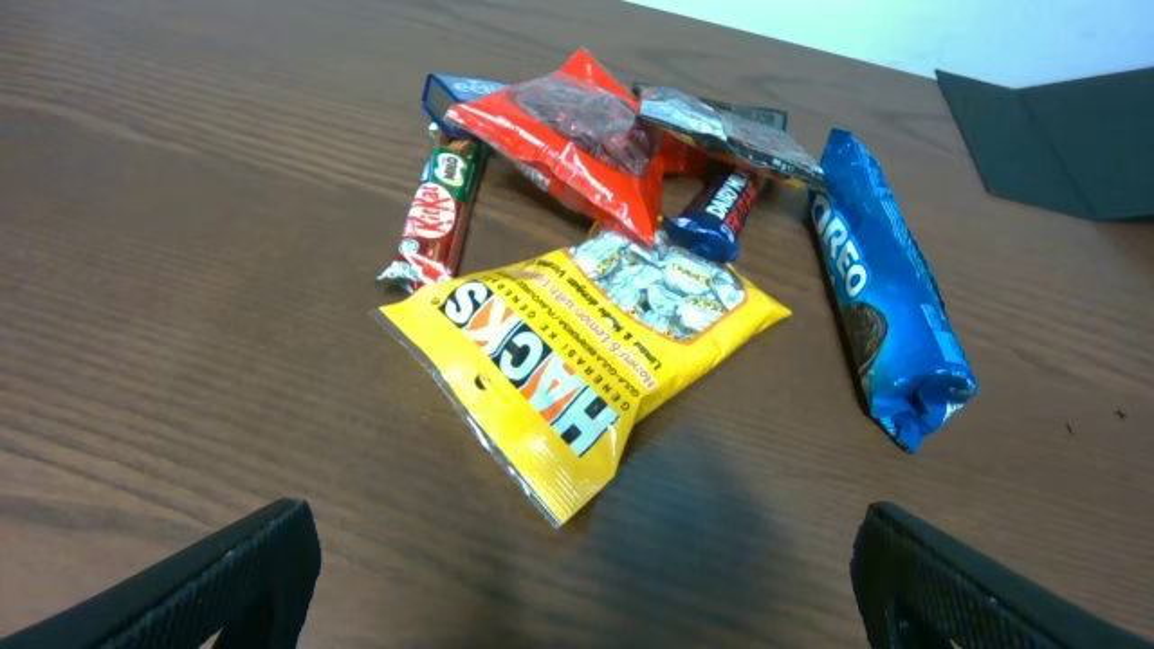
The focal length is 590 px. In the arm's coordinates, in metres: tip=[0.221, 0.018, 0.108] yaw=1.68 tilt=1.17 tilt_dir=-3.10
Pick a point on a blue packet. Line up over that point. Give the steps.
Blue packet: pixel (451, 89)
Going straight down, the gripper lands: below the picture
Offset right in the picture ~ -0.060 m
Offset up in the picture ~ 0.265 m
Picture right, in the arm's axes = (cos(yaw), sin(yaw)) = (cos(1.68), sin(1.68)) = (-0.109, 0.994)
Picture up, in the arm's axes = (-sin(yaw), cos(yaw)) = (-0.994, -0.109)
Move = offset right * picture right + offset up * picture up = -0.060 * (-0.109, 0.994) + 0.265 * (-0.994, -0.109) = (-0.257, -0.089) m
New position = tip + move = (0.221, 0.018) + (-0.257, -0.089) = (-0.036, -0.071) m
Length of the move = sqrt((-0.257)**2 + (-0.089)**2) = 0.272 m
Lined up before the move (within 0.02 m)? 0.272 >= 0.02, so no
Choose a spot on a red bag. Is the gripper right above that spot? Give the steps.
Red bag: pixel (559, 123)
Going straight down, the gripper lands: below the picture
Offset right in the picture ~ -0.002 m
Offset up in the picture ~ 0.226 m
Picture right, in the arm's axes = (cos(yaw), sin(yaw)) = (cos(1.68), sin(1.68)) = (-0.109, 0.994)
Picture up, in the arm's axes = (-sin(yaw), cos(yaw)) = (-0.994, -0.109)
Move = offset right * picture right + offset up * picture up = -0.002 * (-0.109, 0.994) + 0.226 * (-0.994, -0.109) = (-0.224, -0.027) m
New position = tip + move = (0.221, 0.018) + (-0.224, -0.027) = (-0.003, -0.009) m
Length of the move = sqrt((-0.224)**2 + (-0.027)**2) = 0.226 m
Lined up (within 0.02 m)? 0.226 >= 0.02, so no
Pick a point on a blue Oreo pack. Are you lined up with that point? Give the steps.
Blue Oreo pack: pixel (920, 386)
Going straight down, the gripper lands: below the picture
Offset right in the picture ~ 0.162 m
Offset up in the picture ~ 0.108 m
Picture right, in the arm's axes = (cos(yaw), sin(yaw)) = (cos(1.68), sin(1.68)) = (-0.109, 0.994)
Picture up, in the arm's axes = (-sin(yaw), cos(yaw)) = (-0.994, -0.109)
Move = offset right * picture right + offset up * picture up = 0.162 * (-0.109, 0.994) + 0.108 * (-0.994, -0.109) = (-0.125, 0.149) m
New position = tip + move = (0.221, 0.018) + (-0.125, 0.149) = (0.096, 0.167) m
Length of the move = sqrt((-0.125)**2 + 0.149**2) = 0.194 m
Lined up (within 0.02 m)? 0.194 >= 0.02, so no
